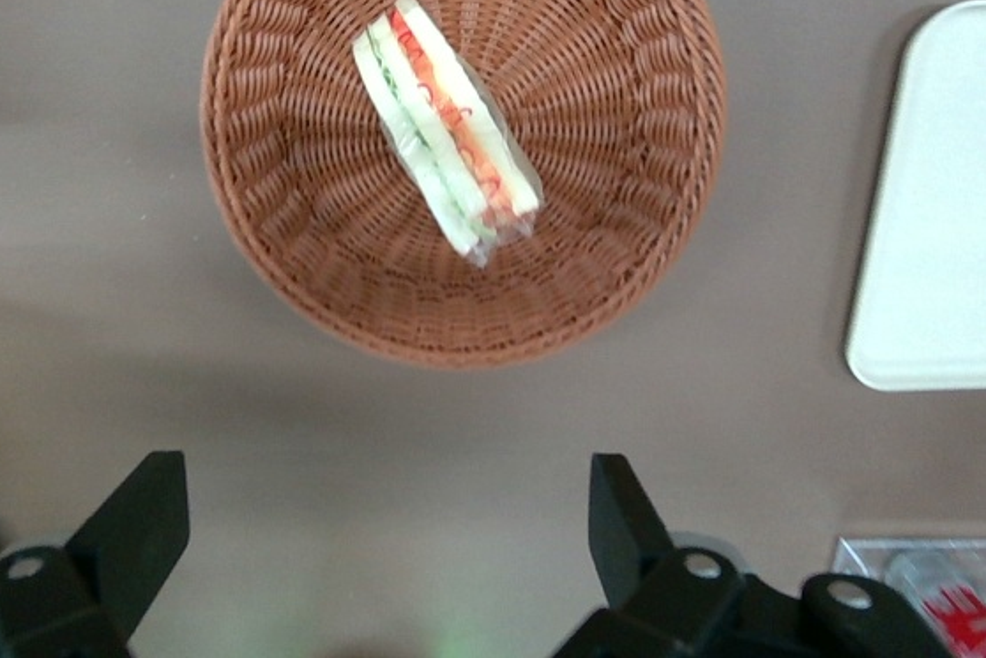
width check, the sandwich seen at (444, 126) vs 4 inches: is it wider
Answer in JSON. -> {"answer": false}
